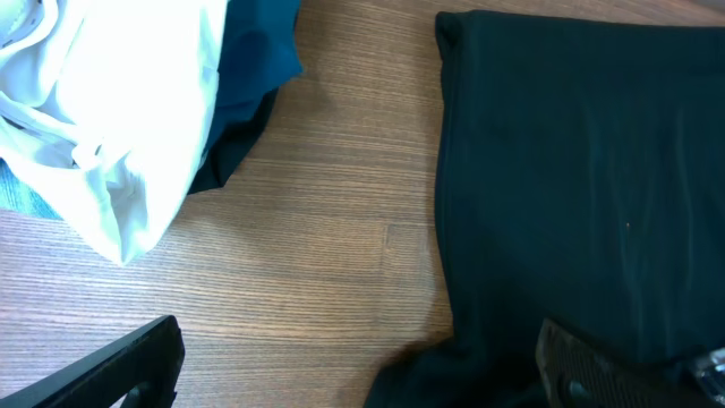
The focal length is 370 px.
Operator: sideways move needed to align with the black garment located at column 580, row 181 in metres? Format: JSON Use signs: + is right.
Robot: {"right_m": 0.211}
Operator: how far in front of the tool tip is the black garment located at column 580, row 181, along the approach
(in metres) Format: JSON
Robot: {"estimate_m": 0.259}
